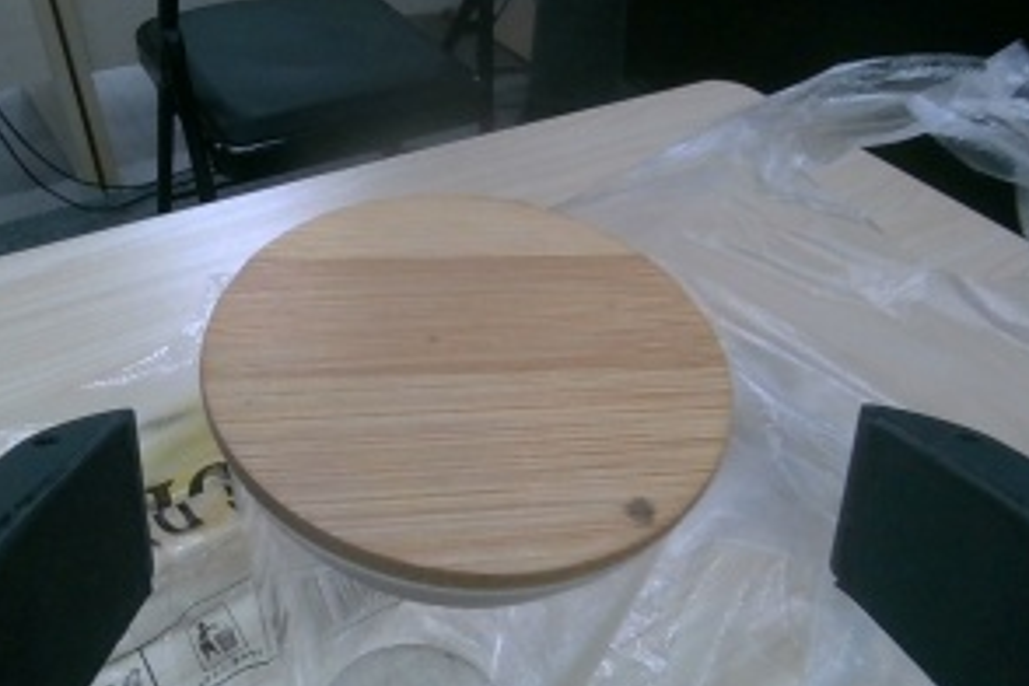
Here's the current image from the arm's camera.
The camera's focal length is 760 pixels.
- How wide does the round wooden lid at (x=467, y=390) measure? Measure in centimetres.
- 6.5 centimetres
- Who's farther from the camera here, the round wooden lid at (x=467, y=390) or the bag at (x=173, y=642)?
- the bag
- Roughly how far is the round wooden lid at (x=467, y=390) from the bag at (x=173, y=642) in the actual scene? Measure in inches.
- 6.8 inches
